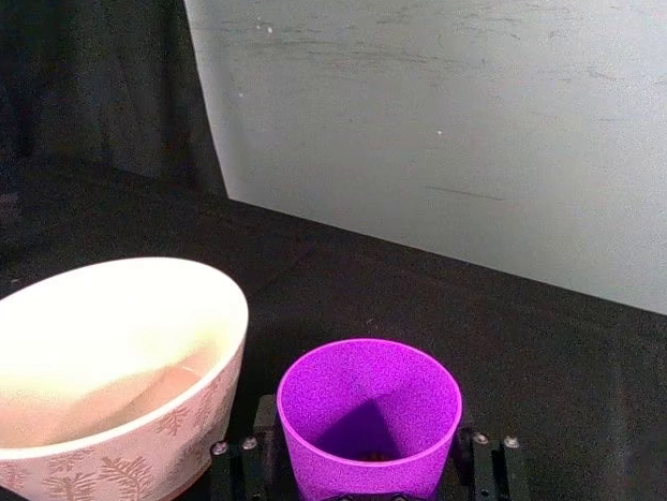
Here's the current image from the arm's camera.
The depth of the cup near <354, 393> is 16 centimetres.
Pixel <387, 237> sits 78 centimetres from the camera.
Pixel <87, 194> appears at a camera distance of 55 centimetres.
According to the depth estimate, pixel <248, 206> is 51 centimetres from the camera.
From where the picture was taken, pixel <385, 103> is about 67 centimetres away.
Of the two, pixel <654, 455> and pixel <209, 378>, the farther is pixel <654, 455>.
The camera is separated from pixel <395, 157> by 70 centimetres.
